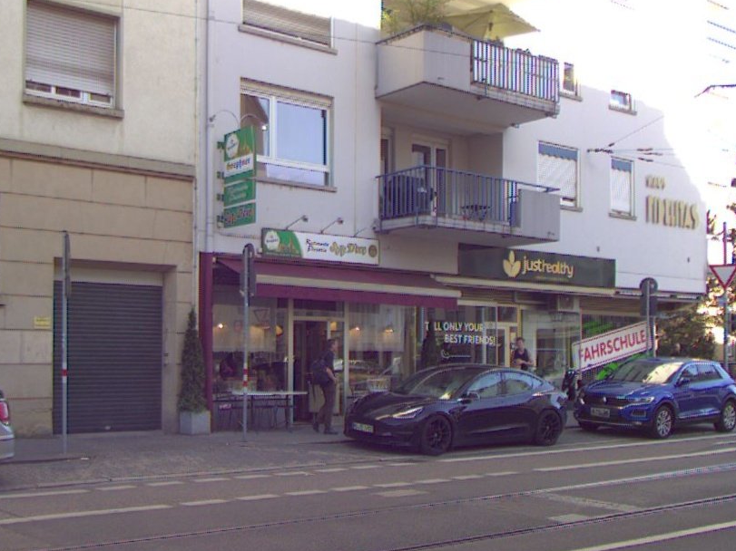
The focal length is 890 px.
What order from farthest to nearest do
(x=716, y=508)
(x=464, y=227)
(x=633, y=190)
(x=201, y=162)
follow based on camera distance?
1. (x=633, y=190)
2. (x=464, y=227)
3. (x=201, y=162)
4. (x=716, y=508)

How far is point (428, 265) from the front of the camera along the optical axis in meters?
20.7

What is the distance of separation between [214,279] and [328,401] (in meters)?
3.16

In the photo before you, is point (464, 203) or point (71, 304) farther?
point (464, 203)

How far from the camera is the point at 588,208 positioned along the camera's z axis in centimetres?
2466

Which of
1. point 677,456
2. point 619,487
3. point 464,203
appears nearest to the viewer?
point 619,487

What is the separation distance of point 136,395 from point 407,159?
30.4 ft

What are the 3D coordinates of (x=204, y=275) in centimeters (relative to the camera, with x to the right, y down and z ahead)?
(-305, 0, 1643)

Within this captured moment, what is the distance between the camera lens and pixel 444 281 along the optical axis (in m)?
22.1

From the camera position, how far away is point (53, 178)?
14640mm

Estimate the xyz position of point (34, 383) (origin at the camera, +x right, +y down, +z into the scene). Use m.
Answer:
(-5.53, 1.71, 14.19)

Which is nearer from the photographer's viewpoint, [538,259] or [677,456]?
[677,456]

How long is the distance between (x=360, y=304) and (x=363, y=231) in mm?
1741

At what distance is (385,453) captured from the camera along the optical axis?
14.1 metres

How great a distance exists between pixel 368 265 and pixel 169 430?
6059mm

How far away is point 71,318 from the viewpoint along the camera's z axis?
15044mm

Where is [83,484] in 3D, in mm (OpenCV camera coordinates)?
(-3347, 2354, 10037)

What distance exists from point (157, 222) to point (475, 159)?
31.3 ft

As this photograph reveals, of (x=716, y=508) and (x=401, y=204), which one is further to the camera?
(x=401, y=204)

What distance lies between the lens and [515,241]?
74.5 ft

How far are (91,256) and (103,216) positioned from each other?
70 cm

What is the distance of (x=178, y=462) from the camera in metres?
12.0

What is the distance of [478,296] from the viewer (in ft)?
74.9
